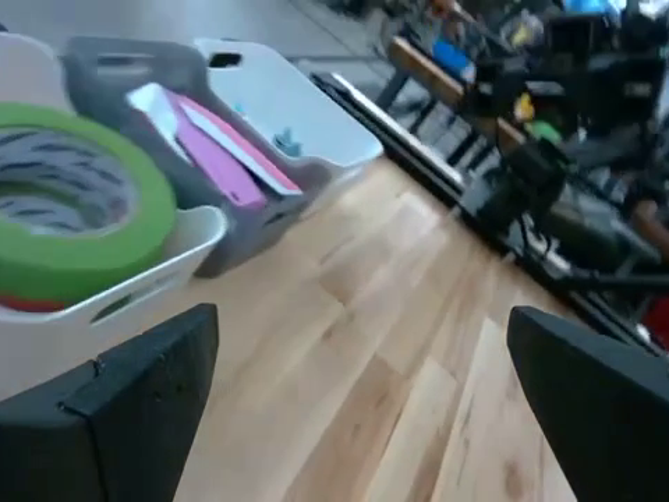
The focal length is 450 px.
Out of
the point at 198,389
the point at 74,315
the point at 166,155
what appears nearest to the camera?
the point at 198,389

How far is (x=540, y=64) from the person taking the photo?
0.506m

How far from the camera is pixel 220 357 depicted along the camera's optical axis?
0.997ft

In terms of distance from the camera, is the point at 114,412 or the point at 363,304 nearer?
the point at 114,412

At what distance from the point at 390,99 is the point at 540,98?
4.821 ft

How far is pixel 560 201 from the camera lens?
748 mm

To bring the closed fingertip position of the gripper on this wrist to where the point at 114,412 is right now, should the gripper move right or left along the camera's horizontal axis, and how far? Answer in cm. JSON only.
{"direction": "left", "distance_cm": 3.8}

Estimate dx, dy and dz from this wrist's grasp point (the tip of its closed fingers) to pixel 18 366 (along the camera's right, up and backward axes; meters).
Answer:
(-0.150, -0.032, -0.089)

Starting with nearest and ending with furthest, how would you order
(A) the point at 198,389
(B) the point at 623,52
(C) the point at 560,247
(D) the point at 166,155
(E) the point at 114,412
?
(E) the point at 114,412, (A) the point at 198,389, (D) the point at 166,155, (B) the point at 623,52, (C) the point at 560,247

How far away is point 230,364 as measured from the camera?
0.304 meters

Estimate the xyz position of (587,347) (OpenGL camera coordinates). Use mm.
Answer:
(46, -18, -83)

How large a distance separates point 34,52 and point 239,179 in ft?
0.537

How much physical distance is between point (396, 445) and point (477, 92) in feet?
1.358

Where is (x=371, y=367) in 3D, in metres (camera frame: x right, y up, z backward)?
(0.031, -0.097, -0.378)

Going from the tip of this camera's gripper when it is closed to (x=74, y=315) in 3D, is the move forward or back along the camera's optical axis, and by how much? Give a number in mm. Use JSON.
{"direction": "forward", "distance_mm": 79}

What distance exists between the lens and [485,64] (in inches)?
20.86

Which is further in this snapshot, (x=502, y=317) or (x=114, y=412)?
(x=502, y=317)

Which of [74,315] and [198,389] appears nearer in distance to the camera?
[198,389]

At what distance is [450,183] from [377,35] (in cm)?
435.2

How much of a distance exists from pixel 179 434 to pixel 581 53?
56.3 centimetres

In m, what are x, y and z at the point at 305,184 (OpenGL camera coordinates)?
(-0.026, 0.060, -0.414)

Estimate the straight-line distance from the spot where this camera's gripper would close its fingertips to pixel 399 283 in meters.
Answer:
0.390

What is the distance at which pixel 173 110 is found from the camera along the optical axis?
0.395 m

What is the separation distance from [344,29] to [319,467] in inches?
195.38

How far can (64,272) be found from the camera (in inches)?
7.75

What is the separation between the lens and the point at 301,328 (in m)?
0.365

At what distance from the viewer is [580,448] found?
82 mm
